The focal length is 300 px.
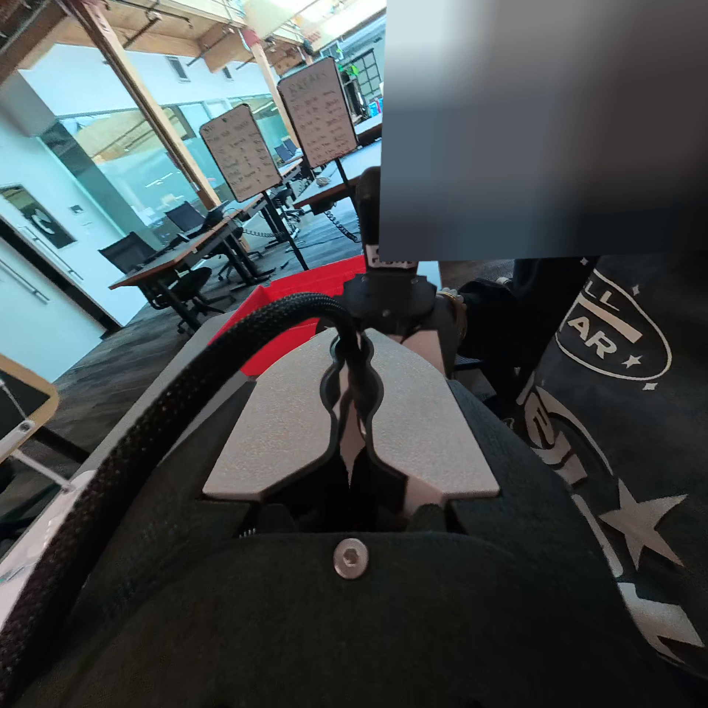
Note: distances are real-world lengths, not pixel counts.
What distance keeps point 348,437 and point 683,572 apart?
0.262 meters

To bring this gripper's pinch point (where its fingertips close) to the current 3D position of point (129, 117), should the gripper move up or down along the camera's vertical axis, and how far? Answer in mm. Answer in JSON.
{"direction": "up", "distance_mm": 3796}

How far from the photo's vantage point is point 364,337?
11.9 centimetres

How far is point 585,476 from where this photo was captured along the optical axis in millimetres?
215

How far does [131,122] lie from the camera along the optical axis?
4.783m

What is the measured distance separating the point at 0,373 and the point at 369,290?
593 mm

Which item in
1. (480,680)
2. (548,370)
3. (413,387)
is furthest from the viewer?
(548,370)

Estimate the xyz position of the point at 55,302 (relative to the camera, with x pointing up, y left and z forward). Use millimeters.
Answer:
(685, 3973, 3958)

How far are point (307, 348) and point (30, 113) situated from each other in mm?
6467

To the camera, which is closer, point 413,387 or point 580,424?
point 413,387

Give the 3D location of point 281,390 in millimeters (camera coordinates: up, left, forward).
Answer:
(-11, 22, 91)

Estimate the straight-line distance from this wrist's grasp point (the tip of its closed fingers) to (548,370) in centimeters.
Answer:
23.4

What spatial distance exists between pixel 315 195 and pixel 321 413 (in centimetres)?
190.6

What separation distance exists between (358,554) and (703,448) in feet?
0.659

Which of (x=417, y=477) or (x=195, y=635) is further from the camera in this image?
(x=417, y=477)

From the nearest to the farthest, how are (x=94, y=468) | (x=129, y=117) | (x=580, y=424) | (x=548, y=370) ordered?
(x=580, y=424) → (x=548, y=370) → (x=94, y=468) → (x=129, y=117)

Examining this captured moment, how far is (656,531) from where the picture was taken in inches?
6.22

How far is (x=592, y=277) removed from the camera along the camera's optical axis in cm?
25.6

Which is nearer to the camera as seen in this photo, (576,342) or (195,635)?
(195,635)

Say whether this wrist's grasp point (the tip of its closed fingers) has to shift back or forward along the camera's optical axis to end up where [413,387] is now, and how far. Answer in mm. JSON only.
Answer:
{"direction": "back", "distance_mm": 52}

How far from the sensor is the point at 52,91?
3892 mm

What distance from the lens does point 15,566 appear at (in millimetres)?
456

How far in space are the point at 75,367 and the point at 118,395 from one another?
78.98 inches

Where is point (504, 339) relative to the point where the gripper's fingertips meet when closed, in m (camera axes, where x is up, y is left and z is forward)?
(0.010, -0.202, 0.253)

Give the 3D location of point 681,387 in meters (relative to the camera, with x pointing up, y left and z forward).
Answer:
(-0.019, -0.184, 0.167)

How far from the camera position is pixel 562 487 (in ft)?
0.211

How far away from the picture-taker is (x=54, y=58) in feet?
13.064
